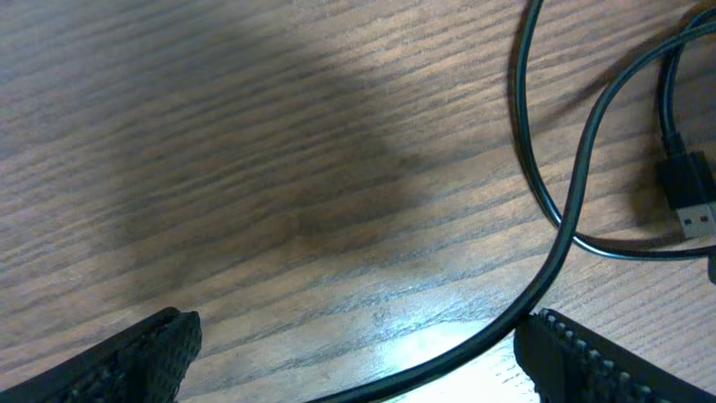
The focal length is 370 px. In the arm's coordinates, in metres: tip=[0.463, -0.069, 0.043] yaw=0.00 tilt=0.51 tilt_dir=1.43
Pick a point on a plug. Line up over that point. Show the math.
Plug: pixel (685, 172)
Going straight down, the gripper lands at: (347, 292)
Error right in the image ~ 0.136 m
Error up in the image ~ 0.049 m
Image right, in the arm's axes = (cos(yaw), sin(yaw)) = (cos(0.00), sin(0.00)) = (1.000, 0.000)
Image up, in the arm's axes = (-sin(yaw), cos(yaw)) = (0.000, 1.000)
Move = error right * image right + error up * image up = 0.136 * (1.000, 0.000) + 0.049 * (0.000, 1.000) = (0.136, 0.049) m
New position = tip + move = (0.463, -0.069) + (0.136, 0.049) = (0.599, -0.020) m
Distance to move = sqrt(0.136**2 + 0.049**2) = 0.145 m
Lined up before the move (within 0.02 m)? 0.145 >= 0.02, so no
